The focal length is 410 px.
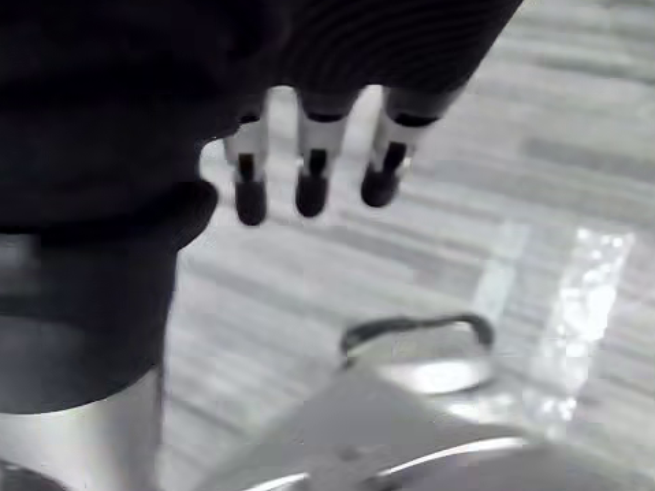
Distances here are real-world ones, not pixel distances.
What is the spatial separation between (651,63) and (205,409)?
0.830 m

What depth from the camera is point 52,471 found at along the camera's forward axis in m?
0.070

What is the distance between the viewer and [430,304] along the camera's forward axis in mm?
617

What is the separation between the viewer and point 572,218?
0.596 m

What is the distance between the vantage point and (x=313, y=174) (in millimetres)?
160

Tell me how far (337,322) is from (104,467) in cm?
57.3

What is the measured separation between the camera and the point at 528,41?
2.172 ft

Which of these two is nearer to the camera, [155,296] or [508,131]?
[155,296]

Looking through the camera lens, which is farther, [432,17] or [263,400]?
[263,400]

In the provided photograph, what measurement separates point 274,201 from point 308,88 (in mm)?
620

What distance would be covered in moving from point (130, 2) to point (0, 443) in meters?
0.074

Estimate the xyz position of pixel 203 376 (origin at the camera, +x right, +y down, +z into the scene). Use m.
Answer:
(-0.208, 0.219, 0.664)

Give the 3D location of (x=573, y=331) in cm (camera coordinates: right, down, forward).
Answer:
(32.2, 11.4, 56.8)

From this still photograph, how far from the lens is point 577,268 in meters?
0.582

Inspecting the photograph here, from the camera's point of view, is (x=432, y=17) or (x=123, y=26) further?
(x=432, y=17)

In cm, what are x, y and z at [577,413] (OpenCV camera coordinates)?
(32.0, 21.7, 55.0)

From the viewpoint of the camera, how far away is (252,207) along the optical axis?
163mm

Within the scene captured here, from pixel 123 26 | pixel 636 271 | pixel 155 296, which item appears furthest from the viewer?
pixel 636 271

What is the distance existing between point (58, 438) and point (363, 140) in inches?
26.11

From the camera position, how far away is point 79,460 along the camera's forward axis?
0.071 m

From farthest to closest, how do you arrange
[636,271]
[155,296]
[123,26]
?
[636,271] > [155,296] > [123,26]

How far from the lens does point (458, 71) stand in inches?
3.60
